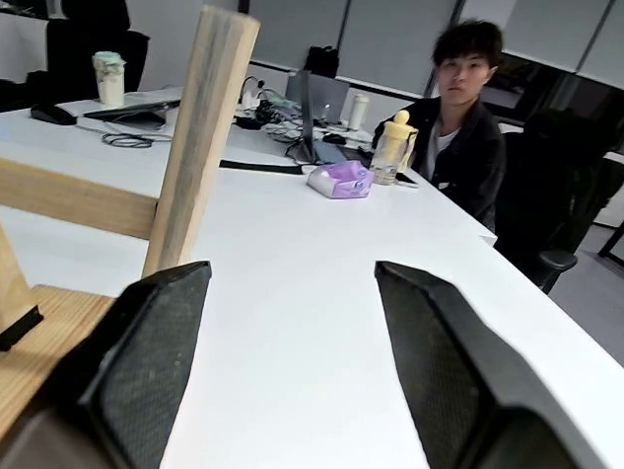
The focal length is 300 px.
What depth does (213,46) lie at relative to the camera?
0.12m

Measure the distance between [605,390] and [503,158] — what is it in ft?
2.75

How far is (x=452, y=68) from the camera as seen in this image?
3.119ft

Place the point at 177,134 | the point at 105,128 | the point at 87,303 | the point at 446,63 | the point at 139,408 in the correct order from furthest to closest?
the point at 446,63, the point at 105,128, the point at 87,303, the point at 177,134, the point at 139,408

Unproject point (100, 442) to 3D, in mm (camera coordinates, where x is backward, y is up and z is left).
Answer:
(-49, -36, 37)

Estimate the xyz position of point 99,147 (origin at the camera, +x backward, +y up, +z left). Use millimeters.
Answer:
(-606, 175, 431)

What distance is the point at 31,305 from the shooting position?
0.18 meters

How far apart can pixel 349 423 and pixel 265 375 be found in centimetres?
7.4

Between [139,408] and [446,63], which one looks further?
[446,63]

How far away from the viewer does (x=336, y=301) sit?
341mm

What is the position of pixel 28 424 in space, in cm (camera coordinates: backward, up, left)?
(-4.1, -2.8, 4.2)

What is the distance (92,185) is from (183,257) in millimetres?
58

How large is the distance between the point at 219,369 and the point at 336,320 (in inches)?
5.11

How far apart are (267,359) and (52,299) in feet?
0.57

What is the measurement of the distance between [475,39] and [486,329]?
1.11m

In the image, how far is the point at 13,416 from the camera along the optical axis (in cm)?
14.8

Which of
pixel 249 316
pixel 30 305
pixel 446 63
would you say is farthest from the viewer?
pixel 446 63

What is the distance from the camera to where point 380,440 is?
0.686 feet

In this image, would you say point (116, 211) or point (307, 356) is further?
point (307, 356)

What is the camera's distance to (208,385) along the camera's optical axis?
220 mm

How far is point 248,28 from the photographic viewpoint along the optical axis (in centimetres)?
11.8

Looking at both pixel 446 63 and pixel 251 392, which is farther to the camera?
pixel 446 63

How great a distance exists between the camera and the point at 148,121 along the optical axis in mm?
858
